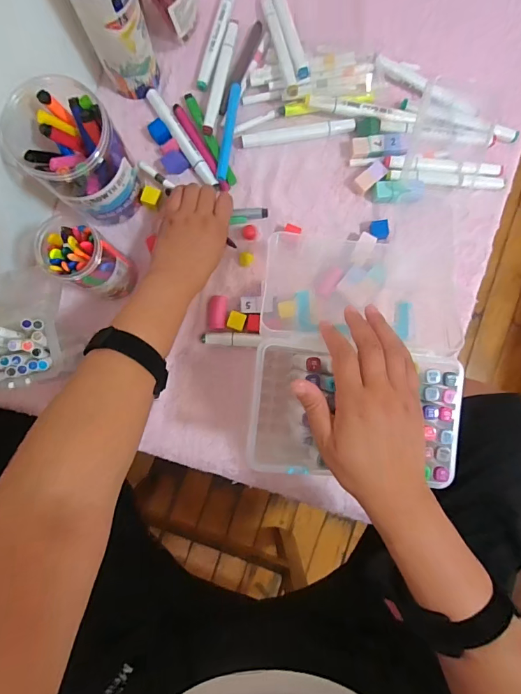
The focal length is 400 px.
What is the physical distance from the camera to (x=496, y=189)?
0.50m

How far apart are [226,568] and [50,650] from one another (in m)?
0.84

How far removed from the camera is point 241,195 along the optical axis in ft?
1.65

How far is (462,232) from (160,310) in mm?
390

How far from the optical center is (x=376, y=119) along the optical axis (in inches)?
19.22

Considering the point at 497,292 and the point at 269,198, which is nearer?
the point at 269,198

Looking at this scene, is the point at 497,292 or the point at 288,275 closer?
the point at 288,275

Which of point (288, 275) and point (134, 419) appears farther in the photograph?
point (288, 275)

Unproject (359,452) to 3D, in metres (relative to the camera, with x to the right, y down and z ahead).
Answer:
(0.077, 0.082, 0.307)

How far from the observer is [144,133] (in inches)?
19.90

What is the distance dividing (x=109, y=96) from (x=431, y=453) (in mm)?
563

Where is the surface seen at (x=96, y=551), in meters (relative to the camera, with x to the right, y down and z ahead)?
(-0.115, 0.142, 0.276)

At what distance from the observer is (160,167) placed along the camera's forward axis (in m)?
0.51

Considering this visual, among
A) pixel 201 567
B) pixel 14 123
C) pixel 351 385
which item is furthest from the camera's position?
pixel 201 567

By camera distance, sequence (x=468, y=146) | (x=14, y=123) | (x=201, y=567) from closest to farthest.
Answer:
(x=14, y=123) → (x=468, y=146) → (x=201, y=567)

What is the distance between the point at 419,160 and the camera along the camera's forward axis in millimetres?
492

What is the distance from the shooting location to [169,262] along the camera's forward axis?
0.40m

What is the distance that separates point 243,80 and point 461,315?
16.13 inches

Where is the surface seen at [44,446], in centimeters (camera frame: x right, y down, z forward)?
(-15.2, 7.0, 27.8)

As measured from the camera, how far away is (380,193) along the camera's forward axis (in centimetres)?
49.1

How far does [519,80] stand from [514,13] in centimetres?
9.8

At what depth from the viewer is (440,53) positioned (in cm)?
52.9

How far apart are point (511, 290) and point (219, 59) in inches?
34.37
